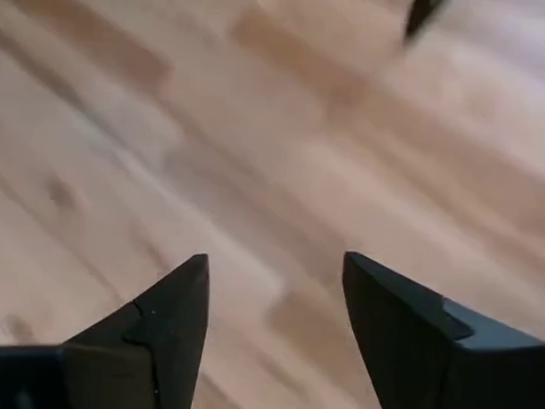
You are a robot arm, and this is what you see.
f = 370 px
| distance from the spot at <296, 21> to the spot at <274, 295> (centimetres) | 23.1 |
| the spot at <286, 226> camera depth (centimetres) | 28.2 |
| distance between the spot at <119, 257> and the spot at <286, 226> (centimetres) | 13.9 |
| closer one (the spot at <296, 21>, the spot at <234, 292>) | spot at <234, 292> |
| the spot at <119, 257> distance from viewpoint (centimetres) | 29.4 |
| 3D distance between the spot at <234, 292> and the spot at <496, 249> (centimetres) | 18.5 |
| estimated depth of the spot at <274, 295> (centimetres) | 27.1 |
